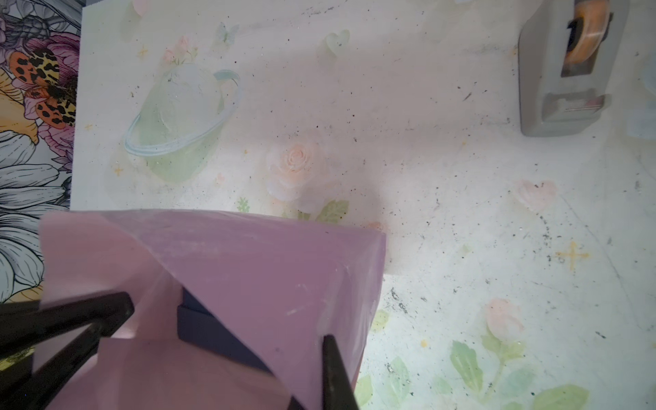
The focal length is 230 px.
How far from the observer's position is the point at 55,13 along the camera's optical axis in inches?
20.30

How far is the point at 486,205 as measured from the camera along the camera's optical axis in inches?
10.15

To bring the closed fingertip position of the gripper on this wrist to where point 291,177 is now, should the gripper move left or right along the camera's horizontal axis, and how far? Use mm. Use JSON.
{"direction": "left", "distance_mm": 42}

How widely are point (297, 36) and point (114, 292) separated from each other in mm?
365

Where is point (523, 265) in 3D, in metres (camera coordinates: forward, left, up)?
(0.246, -0.217, -0.048)

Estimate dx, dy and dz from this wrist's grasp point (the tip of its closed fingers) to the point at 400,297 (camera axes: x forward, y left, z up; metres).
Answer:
(0.190, -0.099, -0.043)

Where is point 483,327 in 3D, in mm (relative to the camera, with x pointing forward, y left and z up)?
(256, -181, -115)

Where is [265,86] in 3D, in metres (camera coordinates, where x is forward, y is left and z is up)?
(0.353, 0.086, 0.187)

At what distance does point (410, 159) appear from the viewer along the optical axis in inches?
11.20

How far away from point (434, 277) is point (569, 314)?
12.7 cm

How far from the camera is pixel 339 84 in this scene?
316mm

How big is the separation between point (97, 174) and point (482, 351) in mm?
715

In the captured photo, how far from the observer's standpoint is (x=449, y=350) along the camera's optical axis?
266mm

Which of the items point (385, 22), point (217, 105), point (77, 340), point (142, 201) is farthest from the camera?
point (142, 201)

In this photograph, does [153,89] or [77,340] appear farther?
[153,89]

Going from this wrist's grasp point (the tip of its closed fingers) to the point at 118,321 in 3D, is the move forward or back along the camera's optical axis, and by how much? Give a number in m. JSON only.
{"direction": "forward", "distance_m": 0.029}

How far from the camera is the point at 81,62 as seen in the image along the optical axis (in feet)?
1.641

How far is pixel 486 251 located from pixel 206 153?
0.420 metres

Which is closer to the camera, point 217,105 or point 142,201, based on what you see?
point 217,105

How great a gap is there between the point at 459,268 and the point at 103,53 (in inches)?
29.45

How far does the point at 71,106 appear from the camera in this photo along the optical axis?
540 millimetres

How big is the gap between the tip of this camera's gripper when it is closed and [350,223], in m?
0.219

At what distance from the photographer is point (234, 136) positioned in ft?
1.208

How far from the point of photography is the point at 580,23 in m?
0.197

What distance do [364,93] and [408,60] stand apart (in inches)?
2.49

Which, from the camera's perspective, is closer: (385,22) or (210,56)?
(385,22)

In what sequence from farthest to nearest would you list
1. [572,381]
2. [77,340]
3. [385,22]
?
[385,22] > [572,381] > [77,340]
